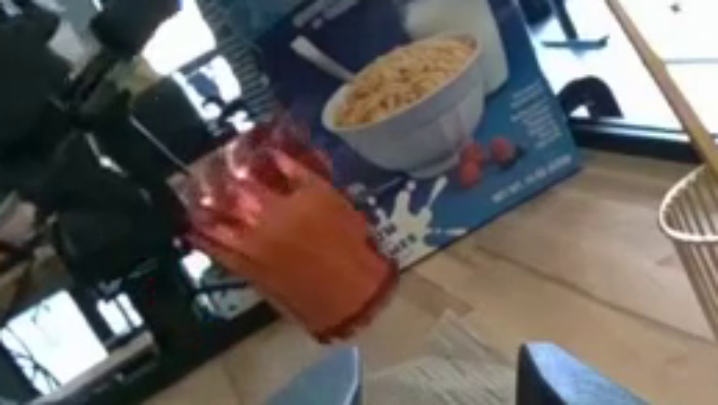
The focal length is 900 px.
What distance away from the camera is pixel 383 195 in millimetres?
762

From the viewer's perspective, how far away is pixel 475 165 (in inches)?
30.69

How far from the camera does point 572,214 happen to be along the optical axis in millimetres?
723

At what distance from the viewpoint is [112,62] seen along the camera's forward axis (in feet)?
1.544

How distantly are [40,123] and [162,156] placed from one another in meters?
0.065

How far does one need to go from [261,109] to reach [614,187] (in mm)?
290

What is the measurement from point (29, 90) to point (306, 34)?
12.13 inches

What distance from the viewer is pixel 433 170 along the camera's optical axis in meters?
0.770

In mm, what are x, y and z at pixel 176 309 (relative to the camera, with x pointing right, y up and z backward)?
(-161, -94, -788)

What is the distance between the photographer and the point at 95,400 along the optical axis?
2.568ft

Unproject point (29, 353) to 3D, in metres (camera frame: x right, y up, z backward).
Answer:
(-0.293, -0.135, -0.794)

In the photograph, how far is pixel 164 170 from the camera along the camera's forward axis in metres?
0.485

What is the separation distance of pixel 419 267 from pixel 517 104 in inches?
6.45

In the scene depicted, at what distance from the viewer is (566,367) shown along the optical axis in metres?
0.096

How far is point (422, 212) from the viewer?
0.775 m

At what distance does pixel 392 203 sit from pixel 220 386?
0.209 m

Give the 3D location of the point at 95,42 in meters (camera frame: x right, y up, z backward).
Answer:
(-0.138, 0.083, -0.476)

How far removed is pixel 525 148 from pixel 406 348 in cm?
24.1
